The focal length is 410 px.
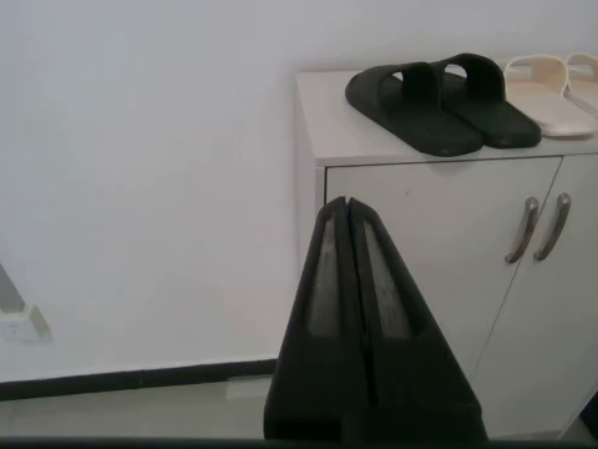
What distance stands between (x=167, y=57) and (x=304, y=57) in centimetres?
21.2

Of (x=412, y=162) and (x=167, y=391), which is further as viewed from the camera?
(x=167, y=391)

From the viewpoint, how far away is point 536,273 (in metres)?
0.548

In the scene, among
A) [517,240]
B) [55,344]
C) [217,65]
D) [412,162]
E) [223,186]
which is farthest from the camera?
[55,344]

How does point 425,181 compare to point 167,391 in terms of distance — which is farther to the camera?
point 167,391

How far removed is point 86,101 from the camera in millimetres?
652

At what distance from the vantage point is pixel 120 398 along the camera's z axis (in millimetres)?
1045

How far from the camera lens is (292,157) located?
73.5 centimetres

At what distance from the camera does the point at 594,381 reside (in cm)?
74.5

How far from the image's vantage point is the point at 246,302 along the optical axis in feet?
3.069

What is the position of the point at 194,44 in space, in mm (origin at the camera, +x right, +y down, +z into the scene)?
(-159, -274, 623)

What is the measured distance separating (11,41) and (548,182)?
749 mm

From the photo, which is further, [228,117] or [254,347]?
[254,347]

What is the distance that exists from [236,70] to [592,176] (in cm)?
51.8

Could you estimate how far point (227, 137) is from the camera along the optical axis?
708mm

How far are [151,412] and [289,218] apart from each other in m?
0.637

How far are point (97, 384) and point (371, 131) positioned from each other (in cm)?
97.7

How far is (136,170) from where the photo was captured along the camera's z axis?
0.725m

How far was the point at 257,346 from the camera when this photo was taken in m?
1.033

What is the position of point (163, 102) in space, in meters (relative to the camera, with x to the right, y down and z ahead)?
(-0.221, -0.198, 0.667)

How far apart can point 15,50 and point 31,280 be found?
1.491 ft

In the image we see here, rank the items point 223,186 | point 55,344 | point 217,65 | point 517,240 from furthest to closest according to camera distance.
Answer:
1. point 55,344
2. point 223,186
3. point 217,65
4. point 517,240

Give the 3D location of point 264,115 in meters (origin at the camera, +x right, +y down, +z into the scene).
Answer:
(-0.059, -0.185, 0.690)
